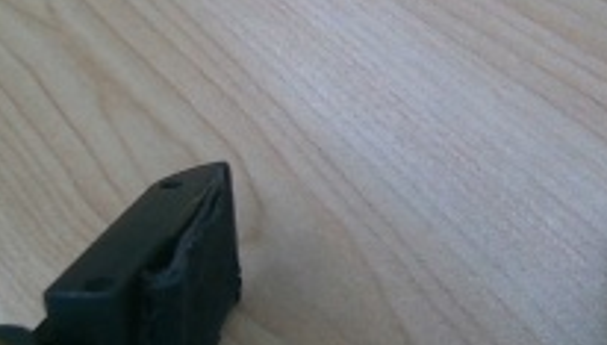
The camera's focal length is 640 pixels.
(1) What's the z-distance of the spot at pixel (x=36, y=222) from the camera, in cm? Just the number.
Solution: 12.2
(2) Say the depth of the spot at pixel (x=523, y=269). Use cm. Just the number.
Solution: 10.5
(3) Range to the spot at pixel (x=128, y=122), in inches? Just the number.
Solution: 5.1
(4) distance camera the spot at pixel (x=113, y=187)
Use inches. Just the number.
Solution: 4.8
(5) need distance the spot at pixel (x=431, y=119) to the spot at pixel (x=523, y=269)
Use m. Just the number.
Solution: 0.033
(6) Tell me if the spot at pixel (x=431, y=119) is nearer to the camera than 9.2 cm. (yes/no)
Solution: no
